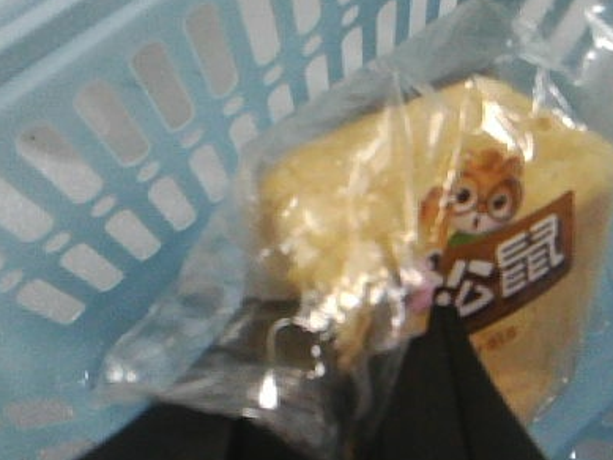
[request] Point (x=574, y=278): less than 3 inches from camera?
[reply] no
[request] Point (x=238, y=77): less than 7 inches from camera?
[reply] no
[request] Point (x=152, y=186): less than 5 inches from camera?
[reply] no
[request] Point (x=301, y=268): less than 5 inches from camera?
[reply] yes
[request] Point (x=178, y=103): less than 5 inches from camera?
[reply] no
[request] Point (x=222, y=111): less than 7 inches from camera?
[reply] no
